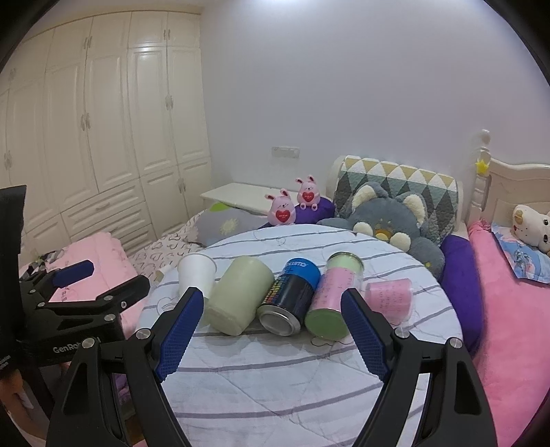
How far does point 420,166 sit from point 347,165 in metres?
0.423

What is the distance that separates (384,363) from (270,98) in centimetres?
162.1

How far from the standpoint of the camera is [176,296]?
34.8 centimetres

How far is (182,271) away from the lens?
32.7cm

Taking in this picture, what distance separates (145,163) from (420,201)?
1980 millimetres

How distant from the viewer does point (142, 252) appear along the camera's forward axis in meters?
1.309

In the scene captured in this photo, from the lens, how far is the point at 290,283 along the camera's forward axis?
0.946 feet

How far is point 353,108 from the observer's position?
989 mm

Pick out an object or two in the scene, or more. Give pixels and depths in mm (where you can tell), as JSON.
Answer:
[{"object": "green cup", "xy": [238, 296], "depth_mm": 273}, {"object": "tumbler", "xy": [331, 302], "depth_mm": 246}, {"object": "white cup", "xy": [195, 275], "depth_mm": 316}, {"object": "dark can", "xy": [290, 297], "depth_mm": 268}, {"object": "cushion", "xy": [460, 292]}]

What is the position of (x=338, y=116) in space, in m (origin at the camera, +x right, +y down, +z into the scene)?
(0.393, -0.706, 1.071)

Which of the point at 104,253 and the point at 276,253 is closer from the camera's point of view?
the point at 276,253

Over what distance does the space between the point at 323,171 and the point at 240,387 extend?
4.311 ft

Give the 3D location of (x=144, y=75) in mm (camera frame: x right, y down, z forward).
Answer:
(-1102, -1390, 1195)

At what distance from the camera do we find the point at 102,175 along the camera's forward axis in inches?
49.87

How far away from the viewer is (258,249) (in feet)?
1.556

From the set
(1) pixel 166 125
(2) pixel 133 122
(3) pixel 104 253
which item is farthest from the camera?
(1) pixel 166 125

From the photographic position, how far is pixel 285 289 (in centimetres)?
27.9

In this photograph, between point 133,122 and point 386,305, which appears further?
point 133,122
